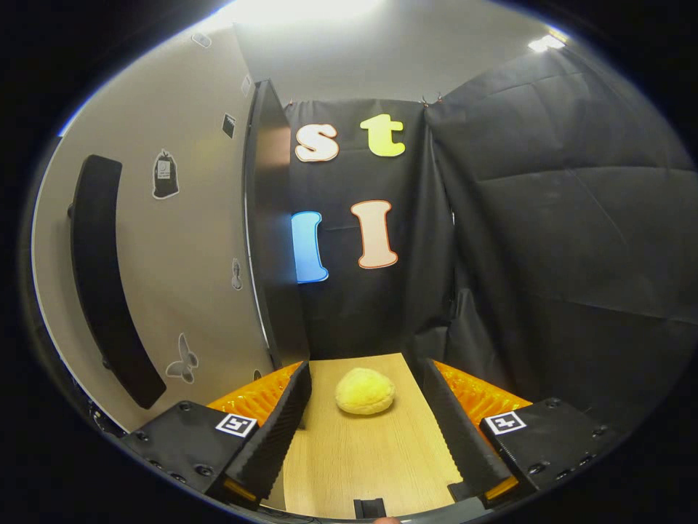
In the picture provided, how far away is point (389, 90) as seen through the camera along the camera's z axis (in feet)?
3.041

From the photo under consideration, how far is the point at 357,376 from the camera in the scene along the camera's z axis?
1.751ft

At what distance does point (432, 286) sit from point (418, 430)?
2.003ft

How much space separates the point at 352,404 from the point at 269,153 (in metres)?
0.652

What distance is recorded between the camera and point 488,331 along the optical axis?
2.173 ft

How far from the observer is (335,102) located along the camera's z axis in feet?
2.955

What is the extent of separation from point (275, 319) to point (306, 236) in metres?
0.508

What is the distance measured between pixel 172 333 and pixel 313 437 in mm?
470

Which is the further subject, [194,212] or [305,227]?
[305,227]

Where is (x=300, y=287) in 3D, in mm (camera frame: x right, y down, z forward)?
(-189, 113, 897)

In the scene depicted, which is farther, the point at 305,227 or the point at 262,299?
the point at 305,227

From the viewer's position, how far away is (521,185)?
19.26 inches

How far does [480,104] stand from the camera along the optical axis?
0.557 metres

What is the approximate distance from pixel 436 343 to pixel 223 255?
2.805 feet

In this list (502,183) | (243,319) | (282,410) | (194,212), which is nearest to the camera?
(282,410)

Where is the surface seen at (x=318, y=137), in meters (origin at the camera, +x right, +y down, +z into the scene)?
(-0.140, -0.611, 0.880)

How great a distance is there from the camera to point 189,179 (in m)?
0.181

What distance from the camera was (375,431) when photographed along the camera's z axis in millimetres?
404

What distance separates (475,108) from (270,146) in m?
0.737

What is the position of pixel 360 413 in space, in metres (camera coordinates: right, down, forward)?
(0.019, 0.412, 0.457)

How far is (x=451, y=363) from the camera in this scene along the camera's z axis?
0.755 m

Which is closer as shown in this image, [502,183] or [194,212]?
[194,212]

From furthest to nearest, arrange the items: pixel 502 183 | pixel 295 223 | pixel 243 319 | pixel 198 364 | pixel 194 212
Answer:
pixel 295 223
pixel 502 183
pixel 243 319
pixel 194 212
pixel 198 364
